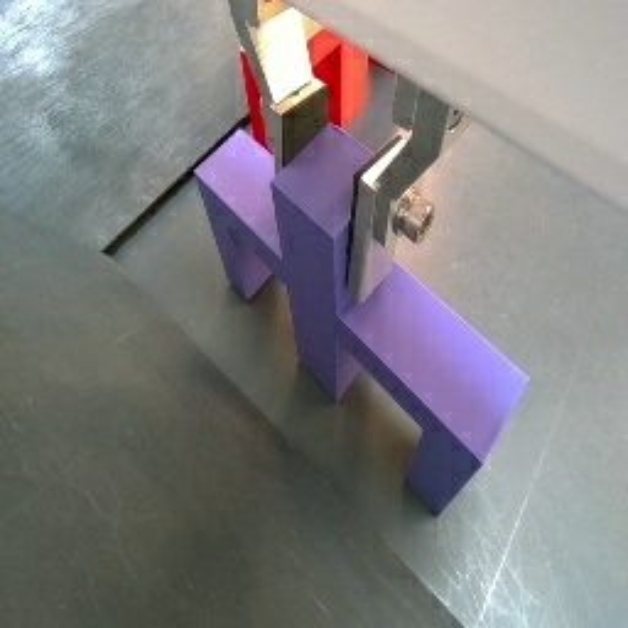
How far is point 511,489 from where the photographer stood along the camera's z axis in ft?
0.593

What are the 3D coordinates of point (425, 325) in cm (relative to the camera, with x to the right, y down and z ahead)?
(4.9, 0.3, 15.8)

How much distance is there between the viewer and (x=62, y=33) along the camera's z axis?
24.2 cm

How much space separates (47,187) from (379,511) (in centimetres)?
24.1

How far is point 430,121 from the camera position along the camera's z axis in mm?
98

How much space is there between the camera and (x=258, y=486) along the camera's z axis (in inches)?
6.04

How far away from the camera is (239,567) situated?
119 millimetres

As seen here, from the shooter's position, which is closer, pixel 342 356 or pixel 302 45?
pixel 302 45

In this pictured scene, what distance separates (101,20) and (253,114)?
0.361 ft

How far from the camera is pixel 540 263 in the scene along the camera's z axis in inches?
9.25

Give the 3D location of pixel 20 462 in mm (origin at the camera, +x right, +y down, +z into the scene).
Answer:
(-82, 31, 109)

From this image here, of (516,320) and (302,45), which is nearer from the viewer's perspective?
(302,45)

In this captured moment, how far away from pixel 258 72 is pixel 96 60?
180 mm

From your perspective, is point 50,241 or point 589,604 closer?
point 589,604

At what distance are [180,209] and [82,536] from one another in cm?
20.2

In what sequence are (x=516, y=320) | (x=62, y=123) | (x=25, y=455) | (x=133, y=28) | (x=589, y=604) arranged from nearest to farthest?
(x=25, y=455) < (x=589, y=604) < (x=516, y=320) < (x=62, y=123) < (x=133, y=28)

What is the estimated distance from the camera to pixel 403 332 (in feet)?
0.515

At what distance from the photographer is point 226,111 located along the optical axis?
29.6 centimetres

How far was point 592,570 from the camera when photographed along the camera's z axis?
0.165 m

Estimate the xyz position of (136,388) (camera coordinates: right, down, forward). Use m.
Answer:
(-0.072, 0.023, 0.160)

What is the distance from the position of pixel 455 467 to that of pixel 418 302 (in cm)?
5.2

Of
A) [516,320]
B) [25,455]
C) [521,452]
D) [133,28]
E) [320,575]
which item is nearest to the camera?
[25,455]

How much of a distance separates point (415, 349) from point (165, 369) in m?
0.115
